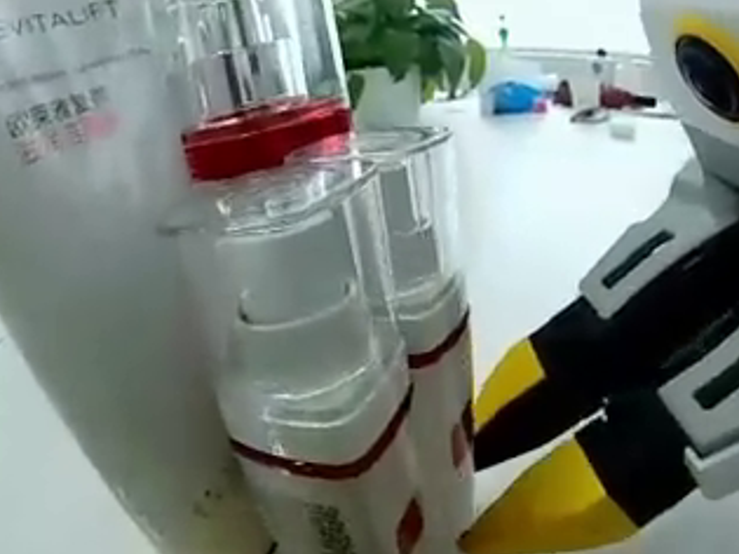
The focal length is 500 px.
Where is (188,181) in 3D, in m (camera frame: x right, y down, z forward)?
(-0.036, -0.020, 0.095)

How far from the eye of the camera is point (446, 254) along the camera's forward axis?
9.2cm

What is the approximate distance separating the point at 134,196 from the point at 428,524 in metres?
0.092

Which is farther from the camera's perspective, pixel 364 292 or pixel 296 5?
pixel 296 5

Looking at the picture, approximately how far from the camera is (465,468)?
11.6 cm

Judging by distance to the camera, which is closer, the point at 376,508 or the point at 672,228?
the point at 376,508

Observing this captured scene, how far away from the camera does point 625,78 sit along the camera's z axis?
128.3 centimetres

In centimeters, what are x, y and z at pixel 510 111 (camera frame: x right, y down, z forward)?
(31.1, -38.8, 106.5)

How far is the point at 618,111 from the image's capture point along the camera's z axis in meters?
1.108

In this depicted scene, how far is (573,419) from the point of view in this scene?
0.456 ft

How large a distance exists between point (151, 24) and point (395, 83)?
2.680ft

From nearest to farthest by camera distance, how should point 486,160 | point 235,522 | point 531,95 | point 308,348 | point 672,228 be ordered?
point 308,348, point 235,522, point 672,228, point 486,160, point 531,95

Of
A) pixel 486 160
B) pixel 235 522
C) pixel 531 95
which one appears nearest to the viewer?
pixel 235 522

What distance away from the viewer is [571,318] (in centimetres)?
13.9

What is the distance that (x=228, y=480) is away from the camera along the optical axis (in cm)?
9.3

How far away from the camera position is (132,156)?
0.080m

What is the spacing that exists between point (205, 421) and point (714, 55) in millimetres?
131

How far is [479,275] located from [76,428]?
0.273 m

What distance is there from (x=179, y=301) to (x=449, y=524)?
0.280 ft

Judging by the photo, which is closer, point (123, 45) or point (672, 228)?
point (123, 45)

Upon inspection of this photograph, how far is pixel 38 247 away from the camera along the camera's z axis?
0.063 metres

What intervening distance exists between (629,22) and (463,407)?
2349 mm

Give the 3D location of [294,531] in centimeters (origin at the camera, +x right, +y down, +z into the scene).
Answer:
(-1.4, 4.6, 8.3)
